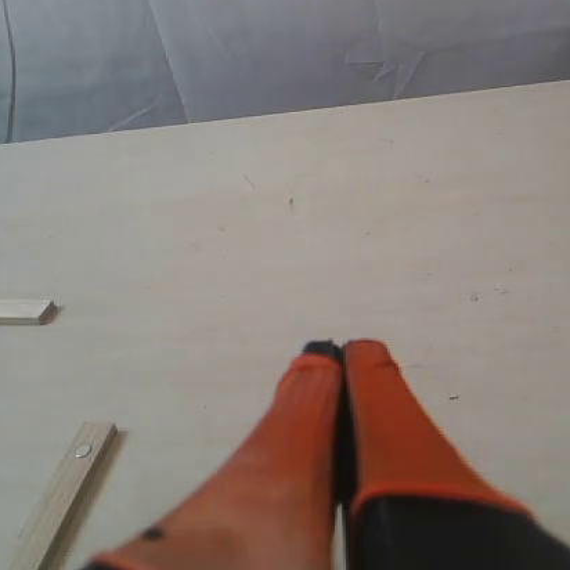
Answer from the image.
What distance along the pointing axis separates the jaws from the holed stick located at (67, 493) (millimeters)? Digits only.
174
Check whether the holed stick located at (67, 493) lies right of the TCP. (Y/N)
N
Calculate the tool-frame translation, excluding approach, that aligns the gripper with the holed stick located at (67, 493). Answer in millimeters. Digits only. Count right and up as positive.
(-139, -182)
